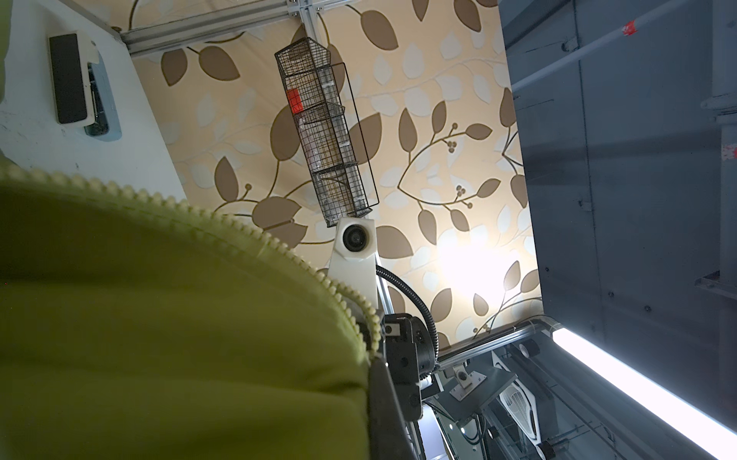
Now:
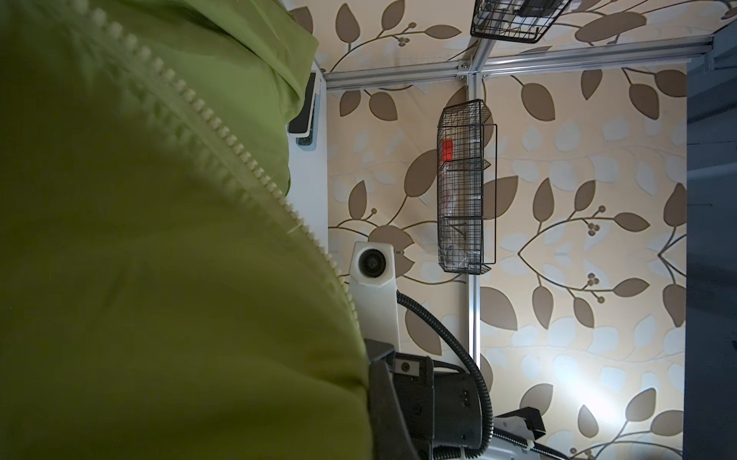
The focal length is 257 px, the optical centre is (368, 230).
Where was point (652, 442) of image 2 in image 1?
[523, 299]
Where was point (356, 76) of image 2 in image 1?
[168, 30]
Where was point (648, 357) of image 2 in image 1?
[509, 238]
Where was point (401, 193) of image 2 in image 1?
[272, 160]
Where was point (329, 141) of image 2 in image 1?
[161, 120]
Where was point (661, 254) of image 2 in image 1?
[504, 153]
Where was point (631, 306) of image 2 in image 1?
[491, 203]
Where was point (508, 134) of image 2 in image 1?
[359, 71]
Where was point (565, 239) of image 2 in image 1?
[432, 161]
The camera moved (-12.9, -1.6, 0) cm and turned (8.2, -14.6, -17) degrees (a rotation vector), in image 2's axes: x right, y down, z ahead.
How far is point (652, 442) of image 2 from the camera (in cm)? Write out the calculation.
Match in image 1: (523, 299)
Lens distortion: small, but non-square pixels can throw off triangulation
Depth by eye ~ 67.8 cm
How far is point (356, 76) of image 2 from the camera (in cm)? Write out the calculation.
Match in image 1: (168, 30)
Lens distortion: small, but non-square pixels can throw off triangulation
Depth by eye ~ 74.2 cm
